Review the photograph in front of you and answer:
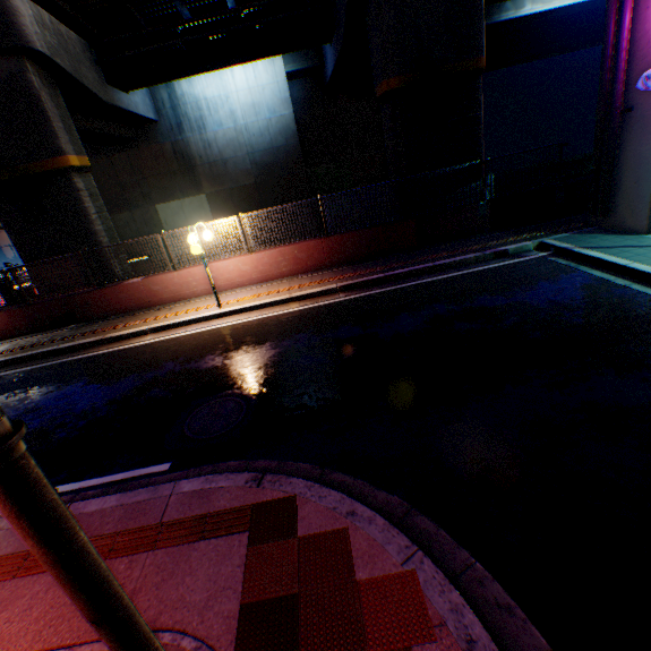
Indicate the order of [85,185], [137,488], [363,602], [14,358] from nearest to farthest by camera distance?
[363,602]
[137,488]
[14,358]
[85,185]

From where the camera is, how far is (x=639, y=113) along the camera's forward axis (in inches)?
330

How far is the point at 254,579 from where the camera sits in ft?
10.5

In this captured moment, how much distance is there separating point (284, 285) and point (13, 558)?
28.1ft

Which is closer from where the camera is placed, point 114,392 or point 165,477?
point 165,477

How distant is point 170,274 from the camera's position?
11609mm

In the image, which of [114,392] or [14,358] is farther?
[14,358]

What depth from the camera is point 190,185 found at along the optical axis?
20.8 meters

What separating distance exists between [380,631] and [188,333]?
27.8 ft

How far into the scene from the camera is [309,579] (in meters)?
3.11

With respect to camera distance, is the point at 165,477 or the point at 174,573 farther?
the point at 165,477

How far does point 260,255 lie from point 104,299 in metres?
5.38

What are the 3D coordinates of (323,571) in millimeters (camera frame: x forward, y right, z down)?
(3155, -23, 2127)

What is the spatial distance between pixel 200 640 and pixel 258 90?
882 inches

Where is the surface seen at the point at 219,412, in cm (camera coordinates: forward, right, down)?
(605, -179, 145)

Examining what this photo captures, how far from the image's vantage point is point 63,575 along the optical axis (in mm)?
1787

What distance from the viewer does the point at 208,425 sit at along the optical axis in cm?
579

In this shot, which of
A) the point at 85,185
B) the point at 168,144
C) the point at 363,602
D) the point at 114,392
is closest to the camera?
the point at 363,602

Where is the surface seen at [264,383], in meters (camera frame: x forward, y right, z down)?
(6.63, -1.13, 1.05)

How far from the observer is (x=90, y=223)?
1238 cm

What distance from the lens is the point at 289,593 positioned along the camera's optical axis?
120 inches

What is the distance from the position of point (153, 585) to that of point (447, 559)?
8.85ft

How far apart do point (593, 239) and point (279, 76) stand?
1735 cm
